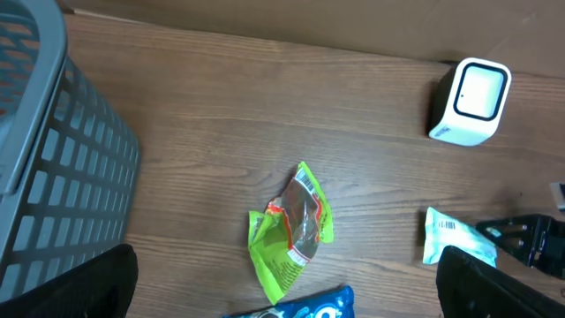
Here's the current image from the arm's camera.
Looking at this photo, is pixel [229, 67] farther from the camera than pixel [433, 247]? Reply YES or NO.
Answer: YES
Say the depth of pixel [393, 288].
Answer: ~44.9 centimetres
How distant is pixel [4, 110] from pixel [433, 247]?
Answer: ~69.6 centimetres
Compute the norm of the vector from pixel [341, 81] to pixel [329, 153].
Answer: ~14.1 centimetres
